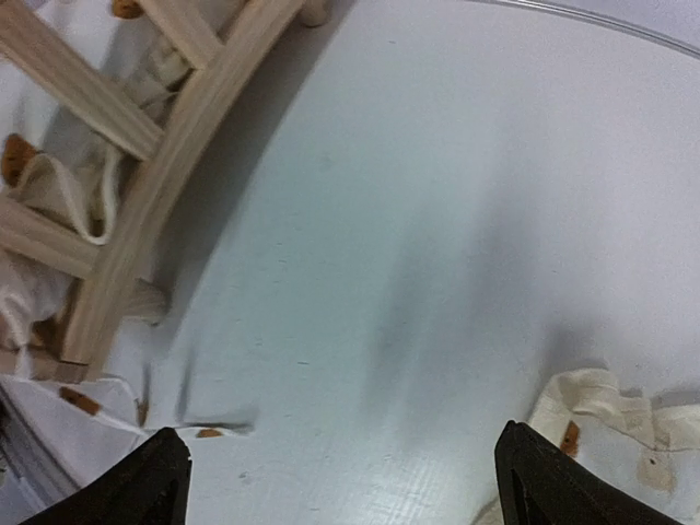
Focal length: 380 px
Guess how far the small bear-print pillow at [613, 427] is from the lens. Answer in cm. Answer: 17.7 cm
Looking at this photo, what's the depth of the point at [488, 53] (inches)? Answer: 13.0 in
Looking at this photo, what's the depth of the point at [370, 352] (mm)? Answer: 273 mm
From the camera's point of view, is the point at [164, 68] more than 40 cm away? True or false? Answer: False
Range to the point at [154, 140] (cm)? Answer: 22.8 cm
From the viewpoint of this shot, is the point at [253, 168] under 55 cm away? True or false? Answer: True
